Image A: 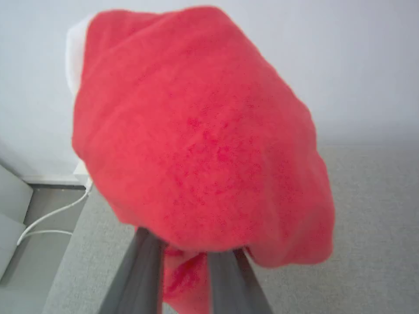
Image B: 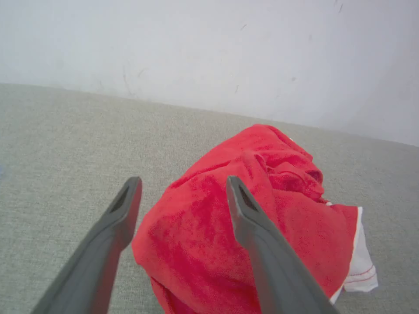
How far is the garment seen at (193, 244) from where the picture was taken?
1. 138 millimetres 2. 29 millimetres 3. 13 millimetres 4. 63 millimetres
1
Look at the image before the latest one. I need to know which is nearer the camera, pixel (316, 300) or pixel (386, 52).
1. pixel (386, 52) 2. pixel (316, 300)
2
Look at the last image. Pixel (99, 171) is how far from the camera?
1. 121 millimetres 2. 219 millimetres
2
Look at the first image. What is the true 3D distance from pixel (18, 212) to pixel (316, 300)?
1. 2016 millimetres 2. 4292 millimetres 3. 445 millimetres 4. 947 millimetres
4
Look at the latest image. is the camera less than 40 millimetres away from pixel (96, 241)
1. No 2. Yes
1
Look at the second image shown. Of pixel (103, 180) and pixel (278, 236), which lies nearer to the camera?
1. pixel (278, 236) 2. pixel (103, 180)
1
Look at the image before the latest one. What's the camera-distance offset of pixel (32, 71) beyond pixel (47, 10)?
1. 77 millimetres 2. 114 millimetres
1
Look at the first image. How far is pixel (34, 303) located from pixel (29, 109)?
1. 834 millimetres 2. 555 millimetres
2
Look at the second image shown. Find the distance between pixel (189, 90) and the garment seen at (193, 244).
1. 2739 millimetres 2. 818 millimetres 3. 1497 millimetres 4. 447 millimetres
4
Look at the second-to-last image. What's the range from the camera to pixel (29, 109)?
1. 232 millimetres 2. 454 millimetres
2
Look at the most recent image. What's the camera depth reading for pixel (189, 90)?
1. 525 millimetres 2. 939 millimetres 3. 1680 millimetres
1
